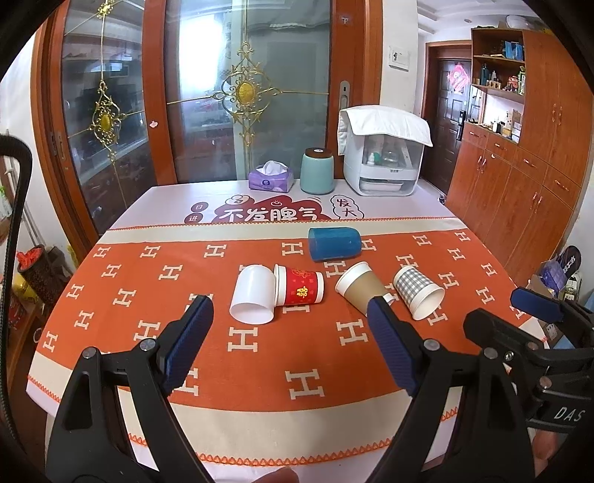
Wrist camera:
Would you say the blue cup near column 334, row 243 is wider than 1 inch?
yes

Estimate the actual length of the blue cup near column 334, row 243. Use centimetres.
11.1 centimetres

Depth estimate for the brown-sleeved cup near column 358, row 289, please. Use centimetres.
34.7 centimetres

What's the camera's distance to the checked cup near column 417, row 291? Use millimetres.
329 millimetres

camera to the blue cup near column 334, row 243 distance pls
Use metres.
0.452 metres

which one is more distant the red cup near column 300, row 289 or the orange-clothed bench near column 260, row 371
the red cup

